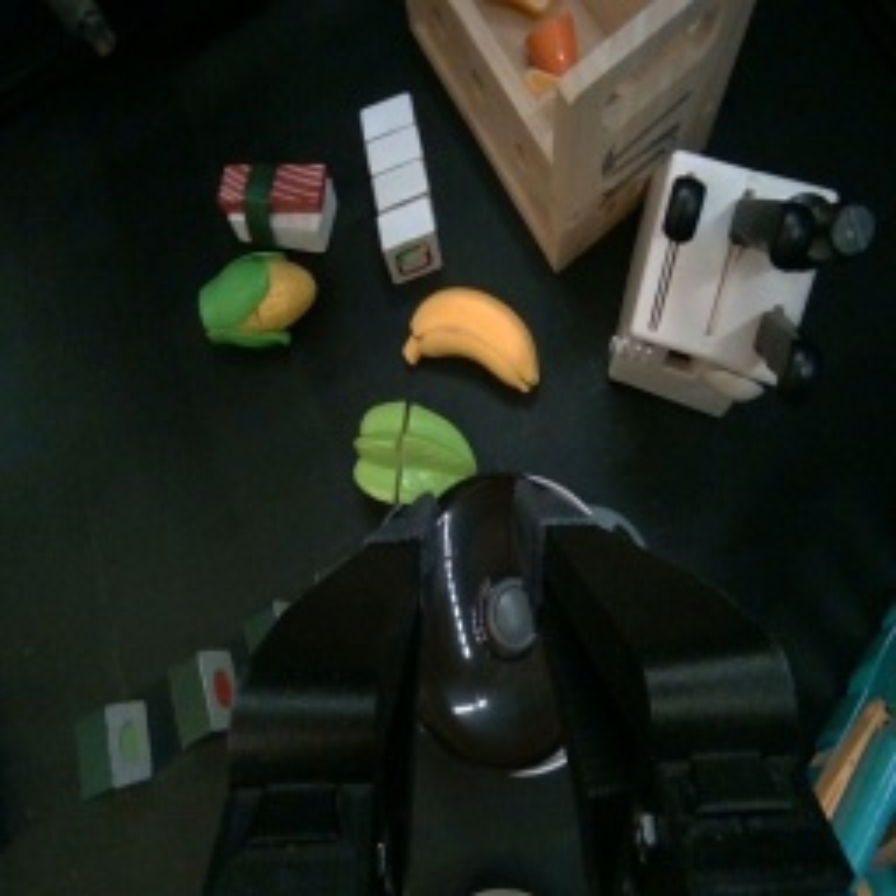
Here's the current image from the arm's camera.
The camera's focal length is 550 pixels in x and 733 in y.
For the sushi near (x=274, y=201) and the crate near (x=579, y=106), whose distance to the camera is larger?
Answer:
the sushi
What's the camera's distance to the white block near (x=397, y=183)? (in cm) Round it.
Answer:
37 cm
